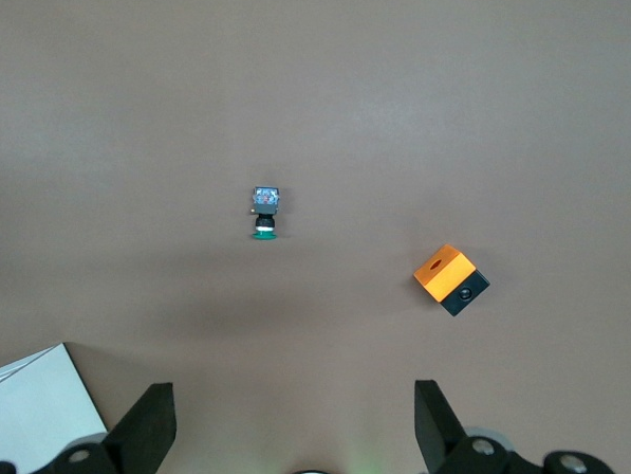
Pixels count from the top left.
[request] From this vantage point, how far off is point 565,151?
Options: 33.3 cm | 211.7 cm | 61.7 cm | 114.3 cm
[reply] 61.7 cm
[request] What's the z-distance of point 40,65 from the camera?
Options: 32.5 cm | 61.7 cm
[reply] 61.7 cm
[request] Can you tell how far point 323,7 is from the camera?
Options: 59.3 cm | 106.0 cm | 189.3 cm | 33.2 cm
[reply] 59.3 cm
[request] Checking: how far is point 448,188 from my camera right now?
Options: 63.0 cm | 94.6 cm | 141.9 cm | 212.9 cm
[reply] 63.0 cm
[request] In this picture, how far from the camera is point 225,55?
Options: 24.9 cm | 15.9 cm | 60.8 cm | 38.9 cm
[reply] 60.8 cm
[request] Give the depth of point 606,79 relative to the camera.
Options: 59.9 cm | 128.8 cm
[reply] 59.9 cm
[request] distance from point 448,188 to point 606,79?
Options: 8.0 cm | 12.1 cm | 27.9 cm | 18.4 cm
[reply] 27.9 cm
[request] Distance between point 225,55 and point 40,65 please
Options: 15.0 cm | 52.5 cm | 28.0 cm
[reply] 28.0 cm
